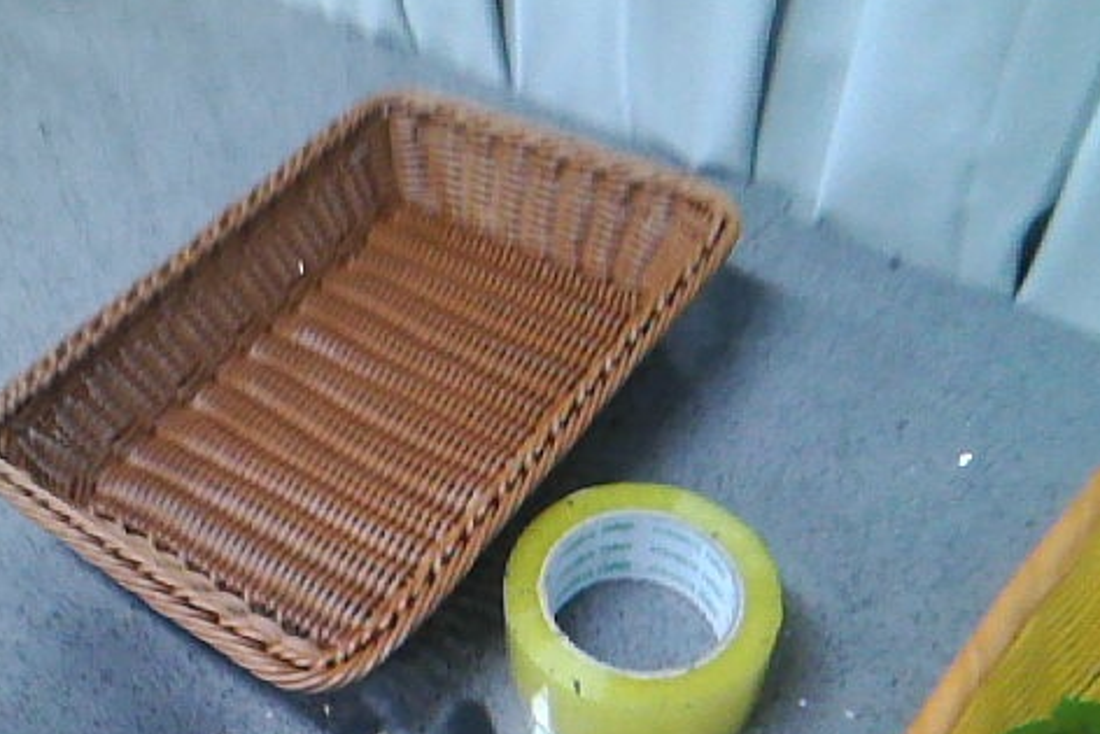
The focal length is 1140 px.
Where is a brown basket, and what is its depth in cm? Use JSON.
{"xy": [285, 441], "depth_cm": 58.6}
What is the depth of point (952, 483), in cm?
53.9
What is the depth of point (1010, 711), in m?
0.42
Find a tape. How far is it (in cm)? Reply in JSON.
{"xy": [653, 534], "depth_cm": 50.2}
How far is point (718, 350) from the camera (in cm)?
60.9
